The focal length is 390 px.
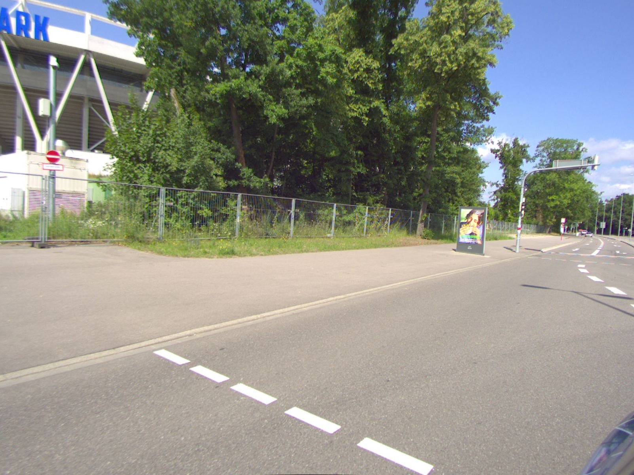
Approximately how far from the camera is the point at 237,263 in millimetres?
10830

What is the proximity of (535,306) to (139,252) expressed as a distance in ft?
33.6

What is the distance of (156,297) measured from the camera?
21.8ft

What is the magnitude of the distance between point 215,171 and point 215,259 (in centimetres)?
757

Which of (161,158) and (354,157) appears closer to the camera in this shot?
(161,158)

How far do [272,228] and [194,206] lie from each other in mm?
3959

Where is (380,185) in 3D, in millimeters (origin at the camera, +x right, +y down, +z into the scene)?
(4867, -3805, 30009)

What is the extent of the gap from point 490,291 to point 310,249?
316 inches

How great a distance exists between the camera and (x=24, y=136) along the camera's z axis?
66.3 metres

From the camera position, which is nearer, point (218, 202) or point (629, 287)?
point (629, 287)

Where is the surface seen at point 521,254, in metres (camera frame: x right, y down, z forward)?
(11.97, 0.94, 23.19)

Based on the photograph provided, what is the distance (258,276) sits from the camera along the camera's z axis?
9.15 meters

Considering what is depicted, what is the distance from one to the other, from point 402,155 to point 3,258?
28.1m

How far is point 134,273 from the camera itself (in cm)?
853

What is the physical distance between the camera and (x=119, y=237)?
1312 centimetres

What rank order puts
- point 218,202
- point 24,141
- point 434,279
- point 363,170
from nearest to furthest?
point 434,279 → point 218,202 → point 363,170 → point 24,141

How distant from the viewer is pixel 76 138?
6860 cm

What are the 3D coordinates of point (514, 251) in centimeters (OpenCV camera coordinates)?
(1241, 86, 2484)

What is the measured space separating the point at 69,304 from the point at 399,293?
19.7 ft

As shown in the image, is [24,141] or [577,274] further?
[24,141]

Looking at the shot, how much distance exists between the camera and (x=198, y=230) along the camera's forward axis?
54.1 ft

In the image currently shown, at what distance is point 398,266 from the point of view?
1272 centimetres

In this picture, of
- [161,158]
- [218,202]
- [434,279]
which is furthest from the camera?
[218,202]
